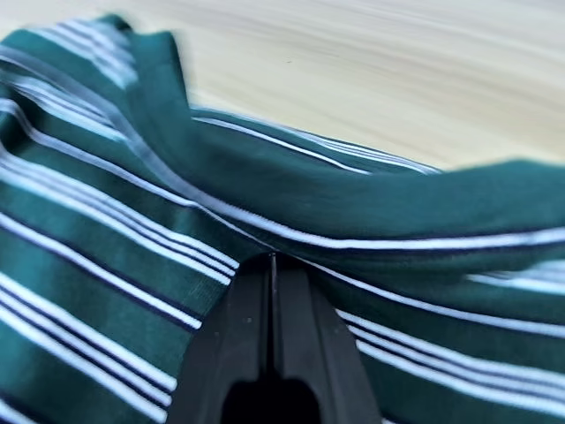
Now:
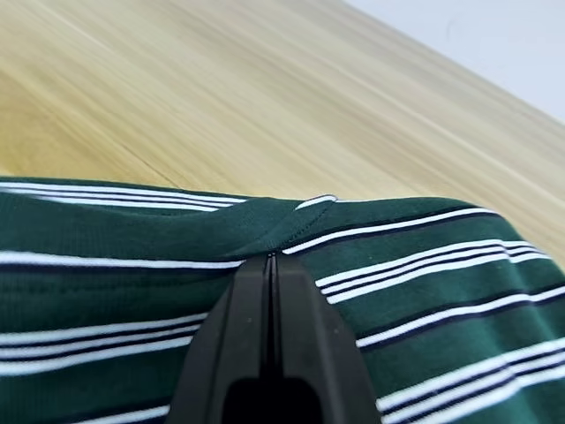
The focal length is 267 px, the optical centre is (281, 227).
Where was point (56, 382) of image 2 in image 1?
on the gripper
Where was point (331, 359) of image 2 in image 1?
on the gripper
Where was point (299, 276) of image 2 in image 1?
on the gripper
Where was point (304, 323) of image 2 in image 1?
on the gripper
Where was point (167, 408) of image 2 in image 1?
on the gripper
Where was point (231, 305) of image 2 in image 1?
on the gripper
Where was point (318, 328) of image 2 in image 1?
on the gripper
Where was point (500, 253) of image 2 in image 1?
out of view
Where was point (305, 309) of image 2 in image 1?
on the gripper
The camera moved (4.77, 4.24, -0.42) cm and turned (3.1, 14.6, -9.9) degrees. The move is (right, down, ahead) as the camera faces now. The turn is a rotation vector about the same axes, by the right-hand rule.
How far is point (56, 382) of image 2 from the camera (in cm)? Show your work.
Same point in image 1: it moves with the camera, so can't triangulate
Depth by eye ~ 7.9 cm
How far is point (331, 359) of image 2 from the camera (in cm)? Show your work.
Same point in image 1: it moves with the camera, so can't triangulate
Depth by eye ~ 5.7 cm
